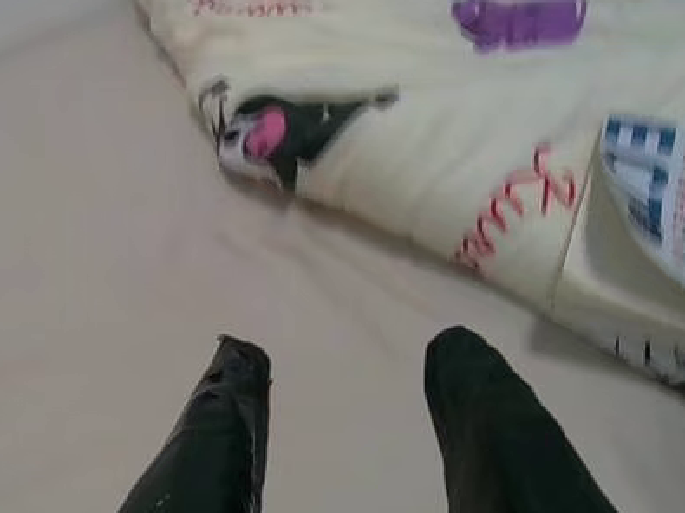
From the lens, pixel (71, 427) is about 0.475 meters away.
From where the picture was taken, pixel (352, 168) is about 0.513 meters away.
From the viewpoint of this photo, pixel (524, 200) is 0.471 meters away.
The estimated distance from pixel (524, 200) to pixel (528, 108) is 0.069 meters.
